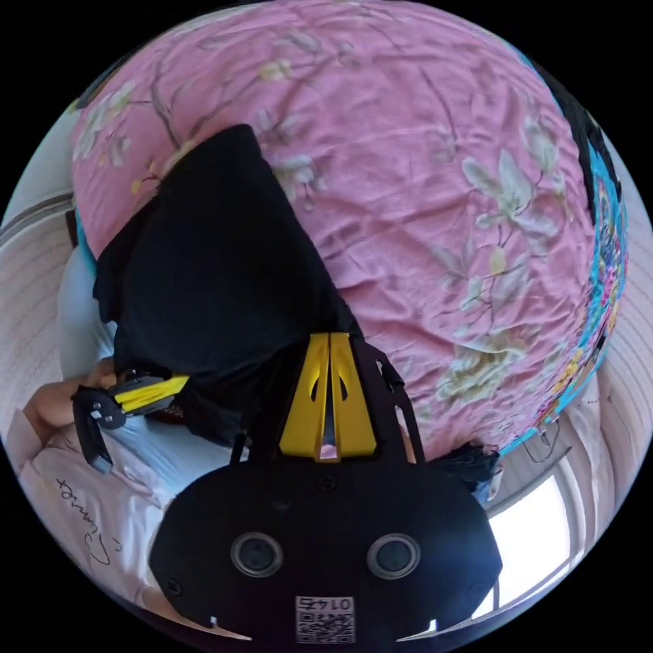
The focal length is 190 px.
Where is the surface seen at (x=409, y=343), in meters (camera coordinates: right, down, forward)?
(0.097, 0.012, 0.216)

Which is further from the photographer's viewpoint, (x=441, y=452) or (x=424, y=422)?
(x=441, y=452)

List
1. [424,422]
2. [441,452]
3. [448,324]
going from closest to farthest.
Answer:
[448,324] → [424,422] → [441,452]

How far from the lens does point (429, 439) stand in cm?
35.2

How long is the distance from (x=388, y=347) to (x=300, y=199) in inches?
6.98

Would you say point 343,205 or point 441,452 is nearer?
point 343,205

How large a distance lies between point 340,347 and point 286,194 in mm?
125

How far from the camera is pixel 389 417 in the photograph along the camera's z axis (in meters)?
0.067

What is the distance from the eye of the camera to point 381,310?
0.190m

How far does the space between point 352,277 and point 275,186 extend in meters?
0.102

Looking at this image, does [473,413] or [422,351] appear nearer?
[422,351]

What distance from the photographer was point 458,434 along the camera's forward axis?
0.369 m

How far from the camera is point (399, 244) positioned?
0.154 metres

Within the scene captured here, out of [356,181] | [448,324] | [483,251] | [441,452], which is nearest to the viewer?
[356,181]

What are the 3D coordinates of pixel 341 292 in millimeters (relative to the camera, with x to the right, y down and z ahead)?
(12, -39, 177)

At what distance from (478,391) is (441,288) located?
0.247 metres

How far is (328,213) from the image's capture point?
137 millimetres

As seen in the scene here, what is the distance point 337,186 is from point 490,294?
21.7 cm

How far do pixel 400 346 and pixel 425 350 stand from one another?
0.130 feet

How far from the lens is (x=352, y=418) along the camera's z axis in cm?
6.8

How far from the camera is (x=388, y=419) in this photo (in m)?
0.067

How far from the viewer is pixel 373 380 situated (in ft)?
0.271

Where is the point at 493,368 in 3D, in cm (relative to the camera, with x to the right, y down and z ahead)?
(28.5, 5.9, 25.1)
